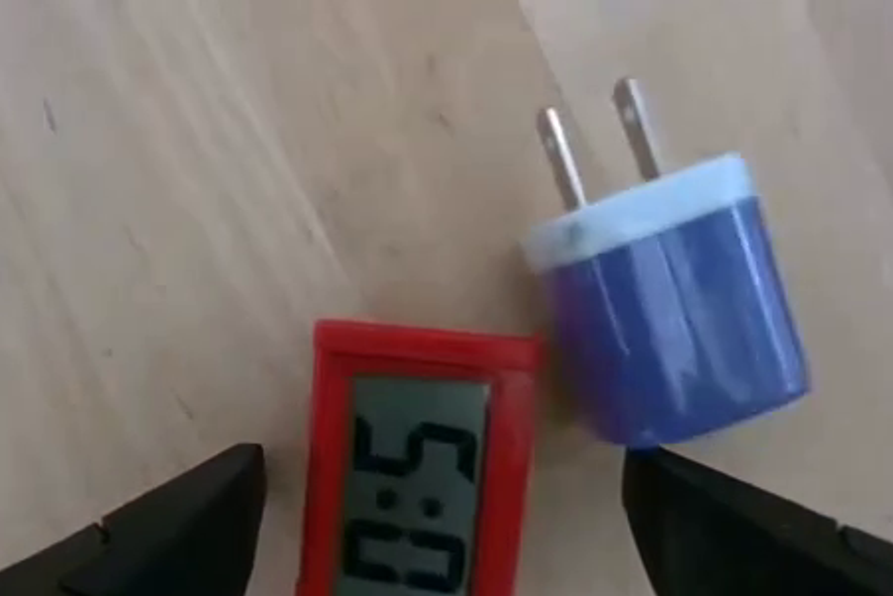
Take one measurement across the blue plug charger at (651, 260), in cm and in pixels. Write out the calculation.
True size ≈ 3.1 cm
Opposite edges: (544, 292), (765, 227)
Apparent size = √((765 − 544)² + (292 − 227)²) = 230 px
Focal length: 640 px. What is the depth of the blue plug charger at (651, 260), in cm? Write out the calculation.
Distance from the camera = focal length × true size / apparent size = 640 × 3.1 / 230 = 8.6 cm
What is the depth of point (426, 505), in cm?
10.2
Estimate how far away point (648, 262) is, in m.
0.086
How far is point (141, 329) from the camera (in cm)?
11.4
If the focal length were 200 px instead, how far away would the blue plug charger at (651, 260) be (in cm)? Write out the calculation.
Distance from the camera = focal length × true size / apparent size = 200 × 3.1 / 230 = 2.7 cm
